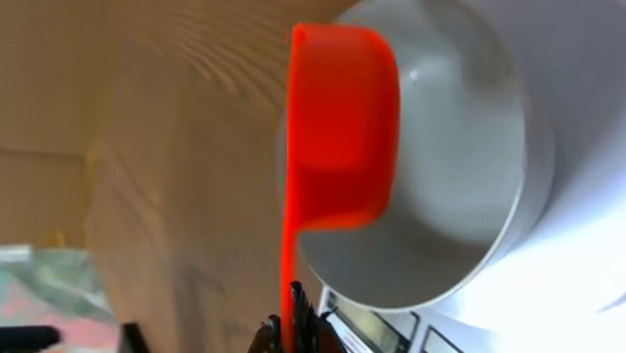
Input: Say the depth of the red scoop near (338, 119). A rough figure will do. Reply in plain English.
Output: Roughly 99 millimetres.
Input: For the spot at pixel (63, 192) and the pale grey-blue bowl near (450, 162), whose distance to the camera is larger? Reply in plain English.
Output: The spot at pixel (63, 192) is further away.
Input: Hey, which is nearer the camera, the spot at pixel (351, 346) or the spot at pixel (181, 163)? Reply in plain English.
Output: The spot at pixel (351, 346) is closer.
